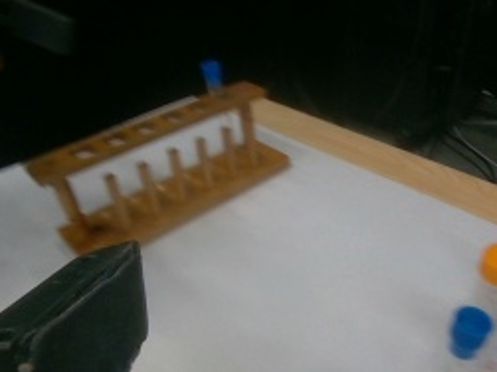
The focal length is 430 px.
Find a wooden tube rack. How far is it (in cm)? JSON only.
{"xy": [139, 214], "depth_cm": 41.0}
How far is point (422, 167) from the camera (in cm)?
53.1
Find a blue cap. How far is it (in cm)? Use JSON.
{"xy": [472, 325], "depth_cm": 17.8}
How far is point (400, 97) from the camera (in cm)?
159.5
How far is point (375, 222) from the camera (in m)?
0.419
